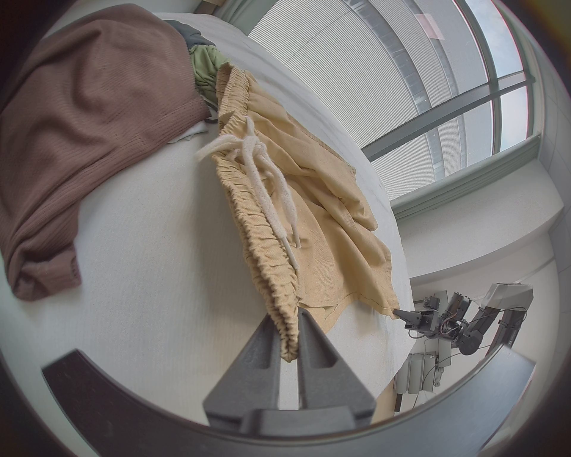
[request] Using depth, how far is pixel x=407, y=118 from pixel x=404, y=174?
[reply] 57.2 cm
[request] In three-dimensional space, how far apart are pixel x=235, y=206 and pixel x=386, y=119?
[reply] 156.9 cm
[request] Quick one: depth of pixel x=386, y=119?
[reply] 99.0 cm
